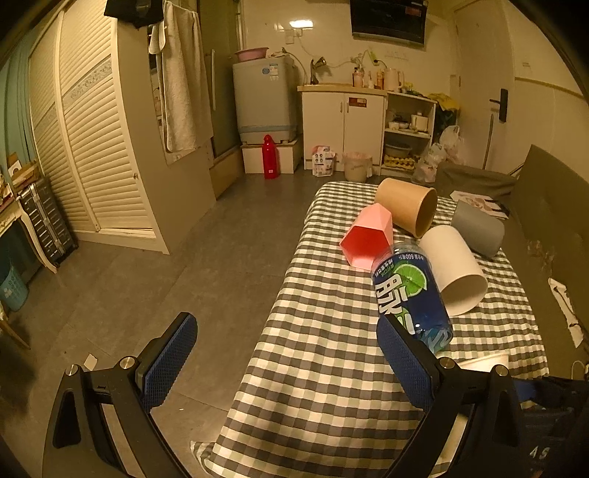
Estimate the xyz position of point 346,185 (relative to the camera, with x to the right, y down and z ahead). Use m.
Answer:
(0.141, -0.153, 0.497)

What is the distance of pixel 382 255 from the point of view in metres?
0.223

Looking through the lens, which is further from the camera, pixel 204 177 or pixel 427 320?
pixel 204 177

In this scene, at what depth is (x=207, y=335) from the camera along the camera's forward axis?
2.551 feet

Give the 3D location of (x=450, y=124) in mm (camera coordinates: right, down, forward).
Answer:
(1534, -1189, 1447)

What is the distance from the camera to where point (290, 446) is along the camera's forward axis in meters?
0.131

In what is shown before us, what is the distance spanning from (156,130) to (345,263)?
1131mm

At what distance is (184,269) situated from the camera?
3.483ft

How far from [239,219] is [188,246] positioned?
369 mm

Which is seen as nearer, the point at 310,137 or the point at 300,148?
the point at 310,137

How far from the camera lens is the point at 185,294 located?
0.933 m

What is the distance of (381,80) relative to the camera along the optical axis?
147.9cm

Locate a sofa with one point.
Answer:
(545, 206)

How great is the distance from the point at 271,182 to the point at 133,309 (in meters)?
1.427

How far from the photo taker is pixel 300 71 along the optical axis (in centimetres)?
171.5

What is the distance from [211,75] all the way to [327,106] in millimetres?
983

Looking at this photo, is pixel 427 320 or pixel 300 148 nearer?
pixel 427 320

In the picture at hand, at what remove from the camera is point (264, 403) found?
16.3cm
